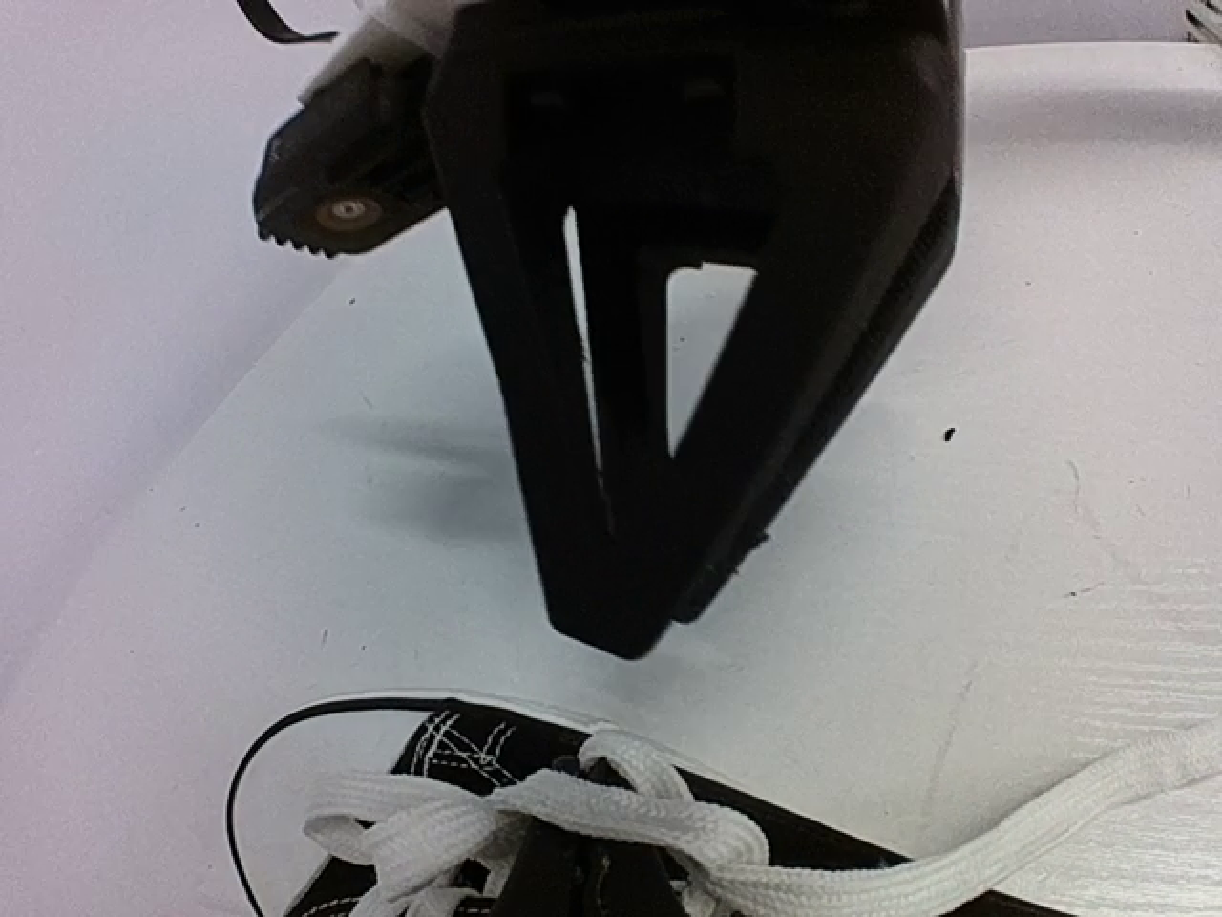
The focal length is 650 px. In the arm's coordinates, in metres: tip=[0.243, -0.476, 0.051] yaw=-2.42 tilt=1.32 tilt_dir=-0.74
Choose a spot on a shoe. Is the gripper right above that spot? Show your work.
Shoe: pixel (510, 810)
Where the gripper would land: (688, 841)
Error right in the picture ≈ -0.011 m
Error up in the picture ≈ -0.006 m (as if seen from straight overhead; perspective puts the point's pixel above the landing spot)
Picture right, in the arm's axes = (cos(yaw), sin(yaw)) = (cos(-2.42), sin(-2.42)) = (-0.751, -0.661)
Picture up, in the arm's axes = (-sin(yaw), cos(yaw)) = (0.661, -0.751)
Move = error right × picture right + error up × picture up = -0.011 × (-0.751, -0.661) + (-0.006) × (0.661, -0.751) = (0.004, 0.012) m
New position = tip + move = (0.243, -0.476) + (0.004, 0.012) = (0.247, -0.464) m
Distance to move = √(0.004² + 0.012²) = 0.013 m
Lined up (within 0.02 m)? 0.013 < 0.02, so yes
